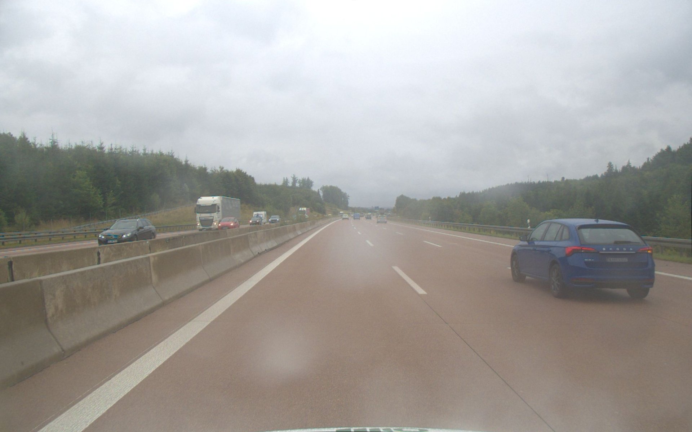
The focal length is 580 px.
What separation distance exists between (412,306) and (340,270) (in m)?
5.99

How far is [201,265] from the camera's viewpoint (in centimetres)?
1284

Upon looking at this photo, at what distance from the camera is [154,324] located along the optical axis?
26.1 ft

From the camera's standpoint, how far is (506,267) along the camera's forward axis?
17.2 m

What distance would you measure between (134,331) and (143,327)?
30cm

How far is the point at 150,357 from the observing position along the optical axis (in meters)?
6.12

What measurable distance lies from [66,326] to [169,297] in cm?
342

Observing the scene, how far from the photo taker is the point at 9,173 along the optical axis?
216ft

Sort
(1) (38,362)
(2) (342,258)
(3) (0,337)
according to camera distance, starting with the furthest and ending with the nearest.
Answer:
(2) (342,258) → (1) (38,362) → (3) (0,337)

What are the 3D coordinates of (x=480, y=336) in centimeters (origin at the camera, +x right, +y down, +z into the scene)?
(165, 150, 743)

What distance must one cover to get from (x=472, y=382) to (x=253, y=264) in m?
12.8

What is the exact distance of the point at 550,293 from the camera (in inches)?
454

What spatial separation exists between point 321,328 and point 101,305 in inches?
112

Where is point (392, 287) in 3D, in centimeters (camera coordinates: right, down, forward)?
(86, 151, 1224)

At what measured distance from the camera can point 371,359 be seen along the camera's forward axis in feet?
20.3

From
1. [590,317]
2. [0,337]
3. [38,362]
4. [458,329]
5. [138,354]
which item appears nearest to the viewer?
[0,337]

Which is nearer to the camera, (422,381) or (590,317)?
(422,381)

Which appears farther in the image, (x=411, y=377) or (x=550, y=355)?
(x=550, y=355)

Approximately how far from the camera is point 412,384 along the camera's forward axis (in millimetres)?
5286

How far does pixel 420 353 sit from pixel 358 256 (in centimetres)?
1459

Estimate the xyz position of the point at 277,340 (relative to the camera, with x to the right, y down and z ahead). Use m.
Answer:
(-0.88, 1.46, 6.95)

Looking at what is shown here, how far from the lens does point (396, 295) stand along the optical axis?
36.0 feet

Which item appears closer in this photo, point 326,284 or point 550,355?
point 550,355
